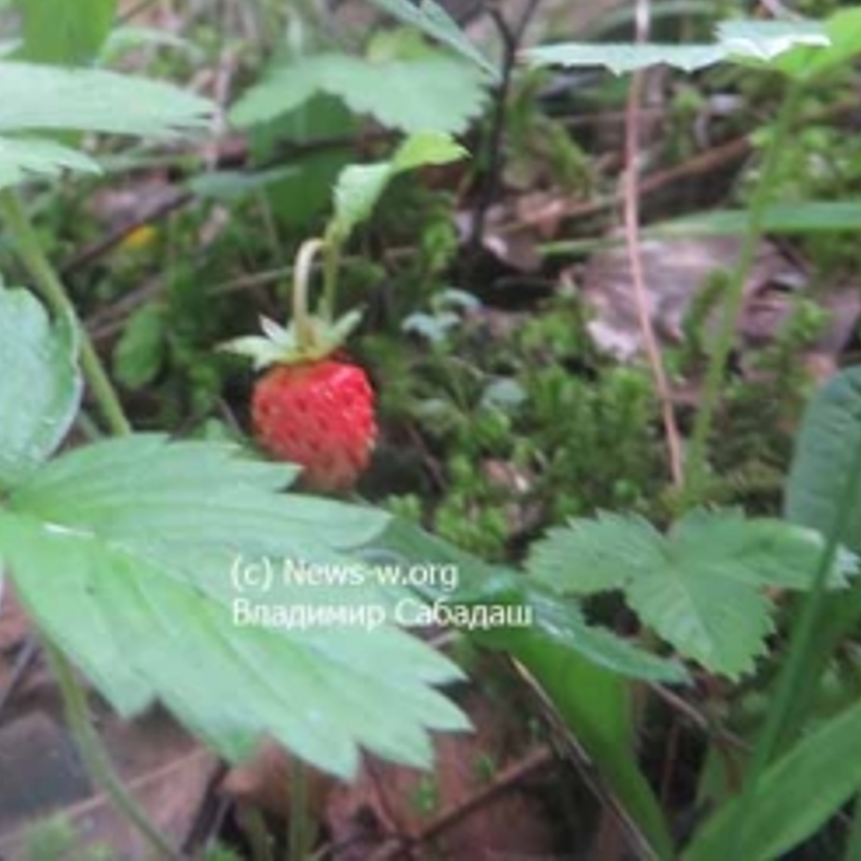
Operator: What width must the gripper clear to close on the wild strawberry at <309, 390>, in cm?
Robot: 0.9 cm
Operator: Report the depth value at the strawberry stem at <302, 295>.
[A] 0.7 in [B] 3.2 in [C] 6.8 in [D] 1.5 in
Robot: [C]
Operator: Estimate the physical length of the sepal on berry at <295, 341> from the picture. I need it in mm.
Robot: 12 mm
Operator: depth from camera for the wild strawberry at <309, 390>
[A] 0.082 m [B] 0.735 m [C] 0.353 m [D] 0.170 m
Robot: [D]
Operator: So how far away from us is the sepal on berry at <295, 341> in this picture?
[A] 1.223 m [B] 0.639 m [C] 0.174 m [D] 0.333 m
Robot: [C]
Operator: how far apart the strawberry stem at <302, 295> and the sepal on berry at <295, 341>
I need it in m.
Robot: 0.004 m
